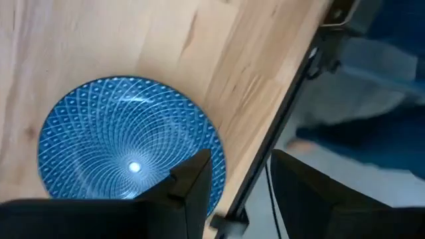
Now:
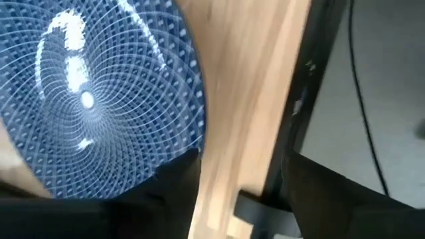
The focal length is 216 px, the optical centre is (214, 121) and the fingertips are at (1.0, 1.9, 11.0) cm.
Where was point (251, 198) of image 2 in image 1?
[220, 217]
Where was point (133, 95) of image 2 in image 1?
[172, 159]
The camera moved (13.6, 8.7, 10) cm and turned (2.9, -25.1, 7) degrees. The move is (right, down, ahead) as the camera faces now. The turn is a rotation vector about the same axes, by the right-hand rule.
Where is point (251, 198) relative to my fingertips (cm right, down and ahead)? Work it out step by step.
In image 1: (220, 217)
Lens distortion: small
Without the rotation = (220, 217) rotated by (-2.9, 25.1, -7) degrees = (339, 237)
Shift in x = 339 - 251 = 88 px
Pixels from centre = 339 - 214 = 125 px
Depth = (focal length * move right - pixels from centre * move ahead) / shift = (216 * 13.6 - 125 * 10) / 88 = (2937.6 - 1250) / 88 = 1687.6 / 88 = 19.2 cm
Right of the camera = (x - centre x) * depth / focal length = (251 - 214) * 19.2 / 216 = 3.3 cm
Down from the camera = (y - centre y) * depth / focal length = (198 - 121) * 19.2 / 216 = 6.8 cm
From the fingertips = (right, down, depth) - fingertips = (3.3, 6.8, 19.2) - (1.0, 1.9, 11.0) = (2.3, 4.9, 8.2) cm
Is that point where the fingertips would close? no
